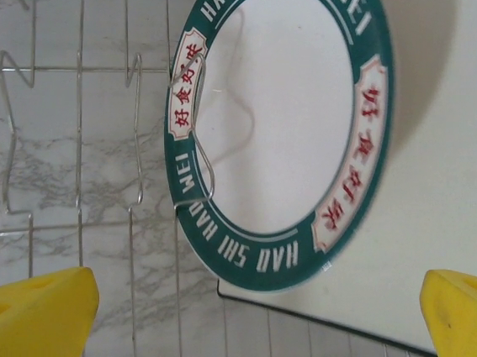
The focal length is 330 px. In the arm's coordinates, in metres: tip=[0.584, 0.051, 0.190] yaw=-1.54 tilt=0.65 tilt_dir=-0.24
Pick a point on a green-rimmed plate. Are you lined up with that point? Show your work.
Green-rimmed plate: at (278, 122)
Where the gripper would land, going straight down: (225, 254)
Gap right in the image ≈ 0.022 m
Gap up in the image ≈ 0.068 m
Image right, in the arm's axes = (cos(yaw), sin(yaw)) = (cos(-1.54), sin(-1.54)) = (0.031, -1.000)
Image up, in the arm's axes = (-sin(yaw), cos(yaw)) = (1.000, 0.031)
Move = gap right × image right + gap up × image up = 0.022 × (0.031, -1.000) + 0.068 × (1.000, 0.031) = (0.069, -0.020) m
Target = tip + move = (0.584, 0.051) + (0.069, -0.020) = (0.653, 0.031) m
Length of the move = √(0.069² + (-0.020)²) = 0.072 m
Lined up (within 0.02 m)? 0.072 ≥ 0.02, so no
